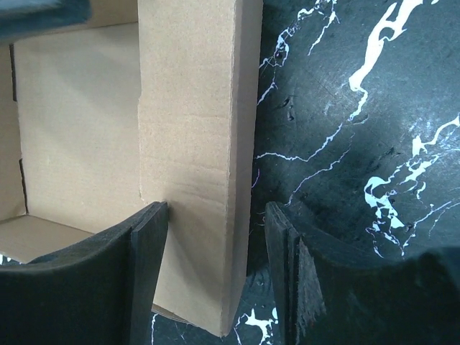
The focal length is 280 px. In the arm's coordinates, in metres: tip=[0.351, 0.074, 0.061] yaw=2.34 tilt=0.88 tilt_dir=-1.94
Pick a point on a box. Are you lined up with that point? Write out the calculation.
Box: pixel (131, 115)
Going straight down, the gripper lands at: (215, 206)
Offset right in the image ≈ -0.095 m
Offset up in the image ≈ 0.056 m
Image right, in the arm's axes = (cos(yaw), sin(yaw)) = (cos(2.34), sin(2.34)) = (-0.696, 0.718)
Image up, in the arm's axes = (-sin(yaw), cos(yaw)) = (-0.718, -0.696)
Move = offset right × image right + offset up × image up = -0.095 × (-0.696, 0.718) + 0.056 × (-0.718, -0.696) = (0.026, -0.107) m
Target = tip + move = (0.351, 0.074) + (0.026, -0.107) = (0.377, -0.033) m
Length of the move = √(0.026² + (-0.107)²) = 0.110 m
Lined up (within 0.02 m)? 0.110 ≥ 0.02, so no
